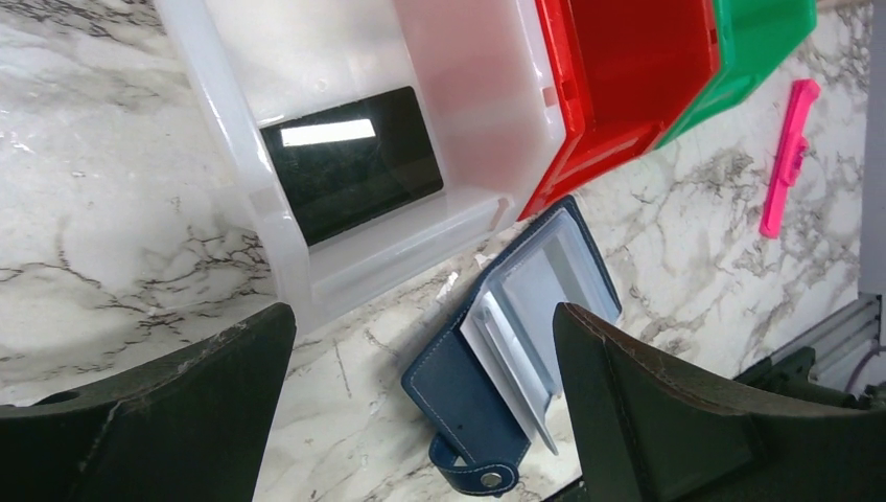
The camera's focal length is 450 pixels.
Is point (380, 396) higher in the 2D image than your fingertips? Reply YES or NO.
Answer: NO.
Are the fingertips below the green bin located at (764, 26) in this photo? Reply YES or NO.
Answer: YES.
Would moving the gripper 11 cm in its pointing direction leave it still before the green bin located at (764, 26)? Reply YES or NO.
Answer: YES.
